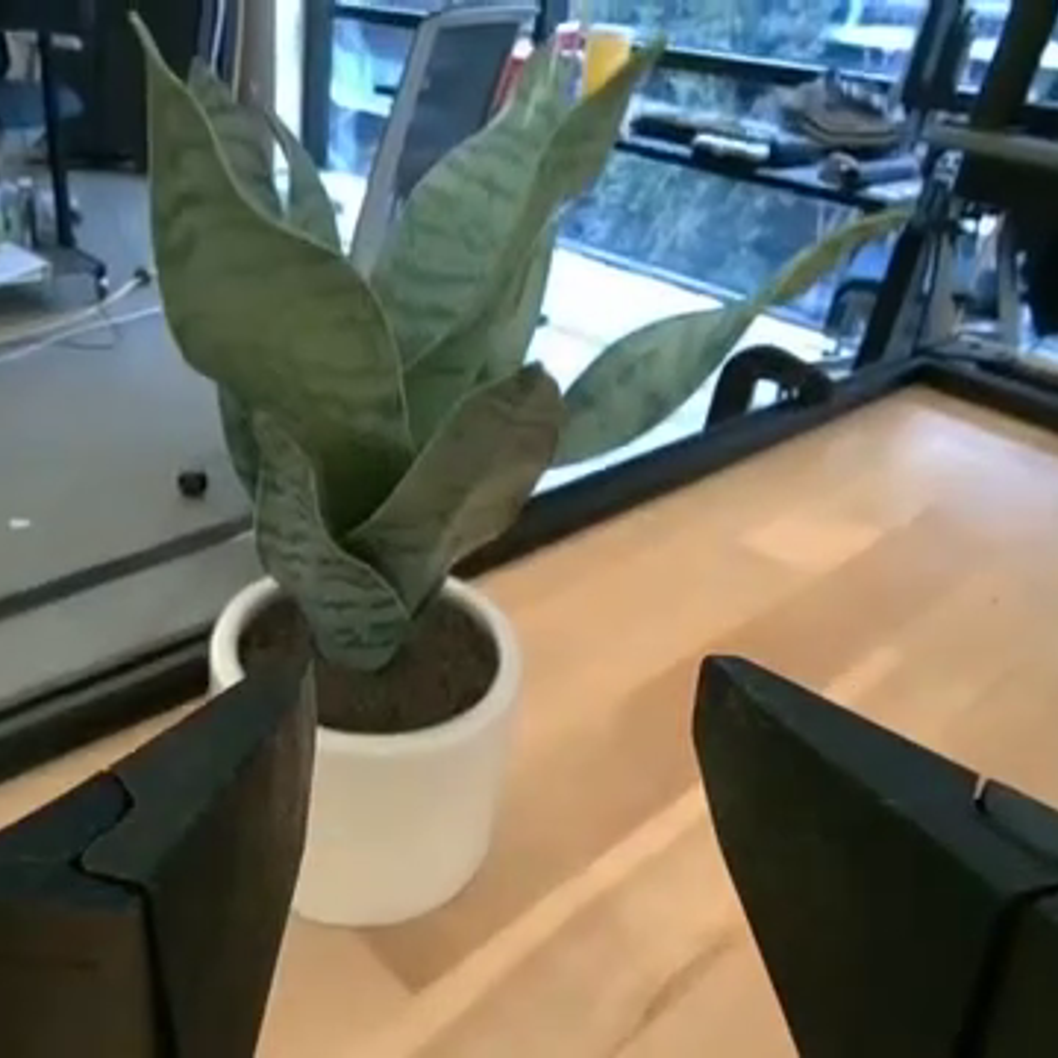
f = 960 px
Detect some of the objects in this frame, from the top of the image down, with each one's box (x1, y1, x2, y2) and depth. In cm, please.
- green snake plant: [135, 18, 902, 670]; 21.1 cm
- white plant pot: [209, 579, 520, 926]; 26.4 cm

